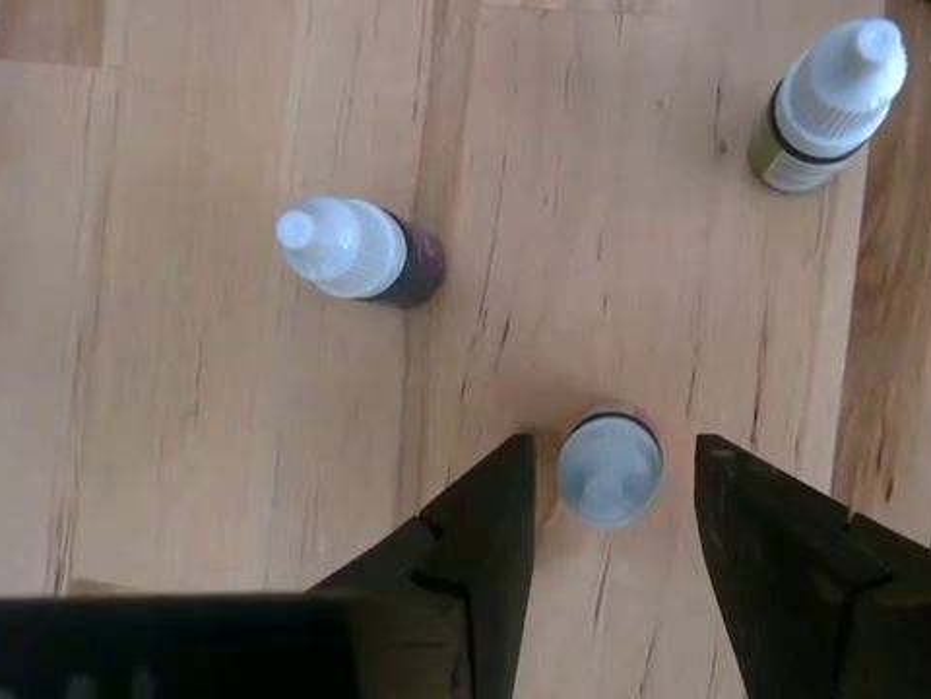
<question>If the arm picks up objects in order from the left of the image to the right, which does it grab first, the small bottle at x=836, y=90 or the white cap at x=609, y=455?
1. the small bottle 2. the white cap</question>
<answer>2. the white cap</answer>
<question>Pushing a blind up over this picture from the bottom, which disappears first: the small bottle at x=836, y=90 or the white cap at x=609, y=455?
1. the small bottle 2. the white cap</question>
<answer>2. the white cap</answer>
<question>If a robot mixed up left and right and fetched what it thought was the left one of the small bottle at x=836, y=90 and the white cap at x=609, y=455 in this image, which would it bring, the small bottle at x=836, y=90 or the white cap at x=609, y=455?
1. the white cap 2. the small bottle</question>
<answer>2. the small bottle</answer>
